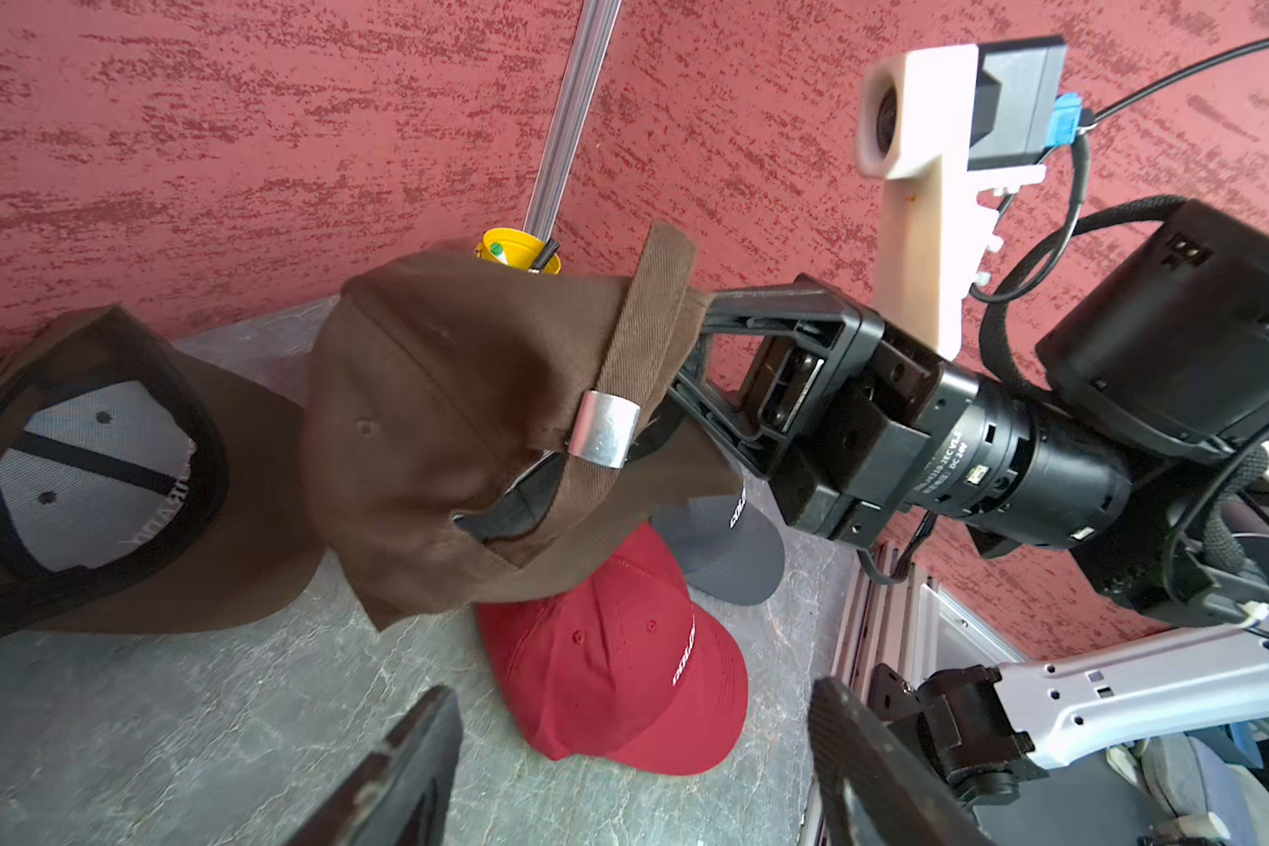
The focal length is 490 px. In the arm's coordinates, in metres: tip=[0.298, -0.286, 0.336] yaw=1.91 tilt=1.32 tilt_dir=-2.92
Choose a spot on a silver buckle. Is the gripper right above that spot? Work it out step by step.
Silver buckle: pixel (606, 429)
Spot straight below the gripper: below the picture
Error right in the picture: about -0.009 m
Error up in the picture: about 0.071 m
Picture right, in the arm's axes = (cos(yaw), sin(yaw)) = (cos(1.91), sin(1.91)) = (-0.333, 0.943)
Picture up, in the arm's axes = (-sin(yaw), cos(yaw)) = (-0.943, -0.333)
Move = error right * picture right + error up * picture up = -0.009 * (-0.333, 0.943) + 0.071 * (-0.943, -0.333) = (-0.064, -0.032) m
Goal = tip + move = (0.298, -0.286) + (-0.064, -0.032) = (0.234, -0.318) m
Length of the move = sqrt((-0.064)^2 + (-0.032)^2) = 0.072 m
Lined up (within 0.02 m)? 0.072 >= 0.02, so no
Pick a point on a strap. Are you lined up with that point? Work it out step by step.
Strap: pixel (657, 298)
Spot straight below the gripper: below the picture
Error right in the picture: about -0.004 m
Error up in the picture: about 0.103 m
Picture right, in the arm's axes = (cos(yaw), sin(yaw)) = (cos(1.91), sin(1.91)) = (-0.333, 0.943)
Picture up, in the arm's axes = (-sin(yaw), cos(yaw)) = (-0.943, -0.333)
Move = error right * picture right + error up * picture up = -0.004 * (-0.333, 0.943) + 0.103 * (-0.943, -0.333) = (-0.096, -0.038) m
Goal = tip + move = (0.298, -0.286) + (-0.096, -0.038) = (0.202, -0.324) m
Length of the move = sqrt((-0.096)^2 + (-0.038)^2) = 0.103 m
Lined up (within 0.02 m)? 0.103 >= 0.02, so no
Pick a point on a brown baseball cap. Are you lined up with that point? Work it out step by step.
Brown baseball cap: pixel (456, 420)
Spot straight below the gripper: below the picture
Error right in the picture: about -0.053 m
Error up in the picture: about 0.089 m
Picture right, in the arm's axes = (cos(yaw), sin(yaw)) = (cos(1.91), sin(1.91)) = (-0.333, 0.943)
Picture up, in the arm's axes = (-sin(yaw), cos(yaw)) = (-0.943, -0.333)
Move = error right * picture right + error up * picture up = -0.053 * (-0.333, 0.943) + 0.089 * (-0.943, -0.333) = (-0.066, -0.080) m
Goal = tip + move = (0.298, -0.286) + (-0.066, -0.080) = (0.232, -0.366) m
Length of the move = sqrt((-0.066)^2 + (-0.080)^2) = 0.104 m
Lined up (within 0.02 m)? 0.104 >= 0.02, so no
